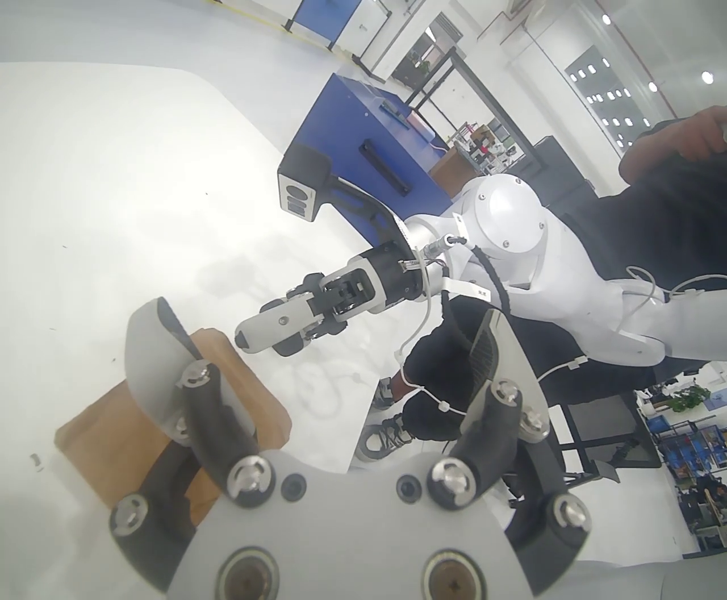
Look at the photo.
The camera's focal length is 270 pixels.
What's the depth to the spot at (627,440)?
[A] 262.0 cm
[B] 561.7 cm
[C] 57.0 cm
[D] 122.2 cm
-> D
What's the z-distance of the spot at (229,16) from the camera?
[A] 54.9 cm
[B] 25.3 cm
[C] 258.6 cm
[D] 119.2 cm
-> C
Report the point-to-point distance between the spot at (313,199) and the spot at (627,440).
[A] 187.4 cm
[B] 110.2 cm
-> A
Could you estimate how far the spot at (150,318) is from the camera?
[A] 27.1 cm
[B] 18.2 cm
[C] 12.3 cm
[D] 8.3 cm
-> D
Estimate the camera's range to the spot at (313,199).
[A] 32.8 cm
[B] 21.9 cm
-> B
